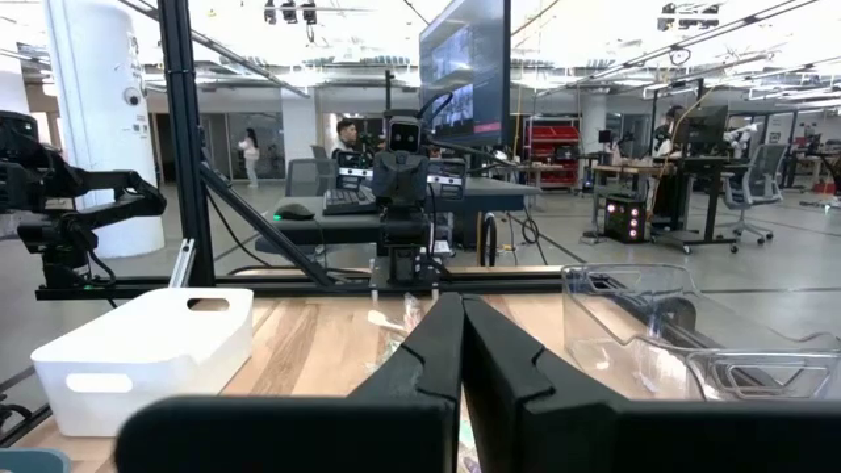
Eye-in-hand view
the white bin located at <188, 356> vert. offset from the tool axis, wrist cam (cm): 18 down
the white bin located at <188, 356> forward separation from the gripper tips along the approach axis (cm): 22
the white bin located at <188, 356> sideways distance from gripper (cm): 22 to the left
